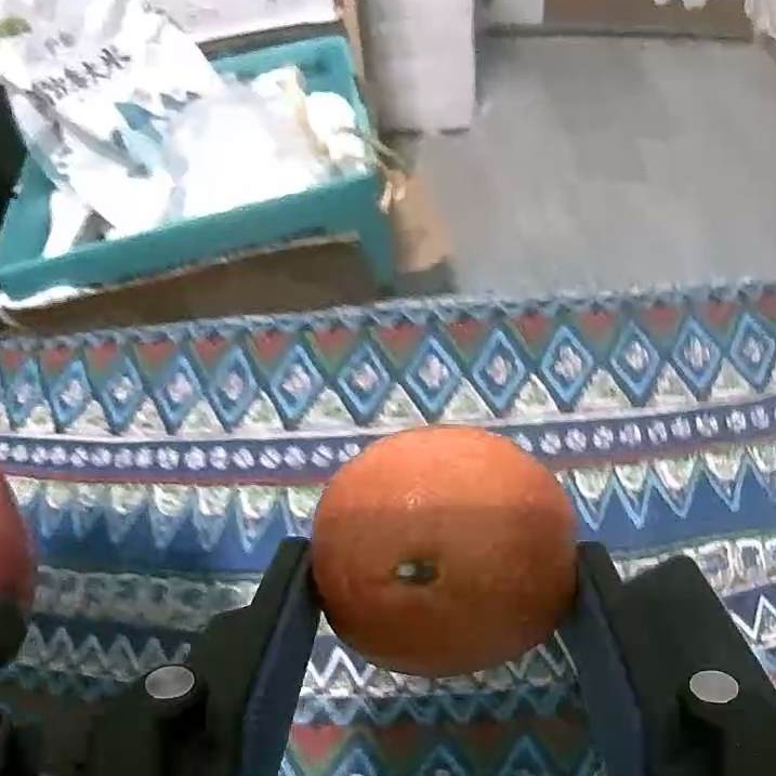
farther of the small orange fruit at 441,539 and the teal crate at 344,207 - the teal crate
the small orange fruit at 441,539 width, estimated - 1.6 inches
